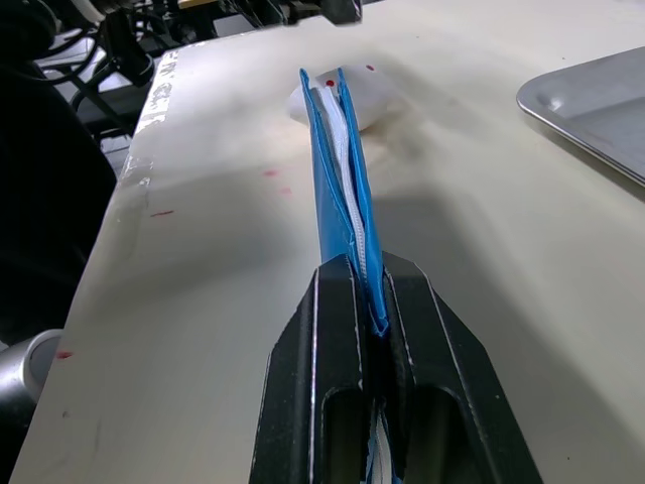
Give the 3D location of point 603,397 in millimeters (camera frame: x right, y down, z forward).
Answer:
(93, 52, 129)

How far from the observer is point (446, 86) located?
348 millimetres

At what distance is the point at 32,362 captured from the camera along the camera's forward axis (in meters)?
0.31

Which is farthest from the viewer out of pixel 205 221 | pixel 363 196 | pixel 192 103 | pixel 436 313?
pixel 192 103

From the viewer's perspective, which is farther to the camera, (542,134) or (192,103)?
(192,103)

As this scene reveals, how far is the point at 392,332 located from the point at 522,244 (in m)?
0.15

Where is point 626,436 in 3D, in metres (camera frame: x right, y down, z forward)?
(0.093, 0.060, 0.120)

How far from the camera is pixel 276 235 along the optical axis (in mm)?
225

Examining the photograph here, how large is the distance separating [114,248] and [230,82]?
0.974 feet

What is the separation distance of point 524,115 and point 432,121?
0.07 metres

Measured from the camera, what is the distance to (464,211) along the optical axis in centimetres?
21.3

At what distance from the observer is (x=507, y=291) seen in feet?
0.55

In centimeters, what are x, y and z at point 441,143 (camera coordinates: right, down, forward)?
(8.4, -6.6, 27.4)

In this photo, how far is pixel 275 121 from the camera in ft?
1.17

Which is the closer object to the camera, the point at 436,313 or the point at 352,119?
the point at 436,313

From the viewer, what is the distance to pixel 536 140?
10.13 inches

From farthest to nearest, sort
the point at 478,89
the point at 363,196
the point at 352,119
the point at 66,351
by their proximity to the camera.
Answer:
the point at 478,89 → the point at 66,351 → the point at 352,119 → the point at 363,196

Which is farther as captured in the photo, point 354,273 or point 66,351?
point 66,351

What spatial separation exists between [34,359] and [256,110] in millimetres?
285

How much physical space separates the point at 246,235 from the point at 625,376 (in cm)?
18.3

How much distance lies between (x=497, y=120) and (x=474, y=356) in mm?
268

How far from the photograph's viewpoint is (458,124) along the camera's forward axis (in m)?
0.29

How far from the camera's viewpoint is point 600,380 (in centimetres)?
13.4
